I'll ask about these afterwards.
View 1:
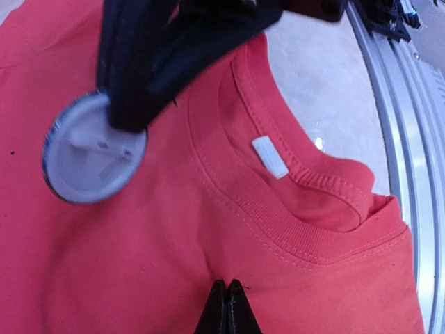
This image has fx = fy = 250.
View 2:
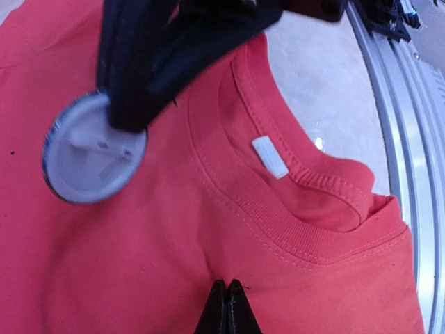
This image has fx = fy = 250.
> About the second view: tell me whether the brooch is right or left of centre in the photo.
Left
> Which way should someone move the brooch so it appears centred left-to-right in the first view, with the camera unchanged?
Right
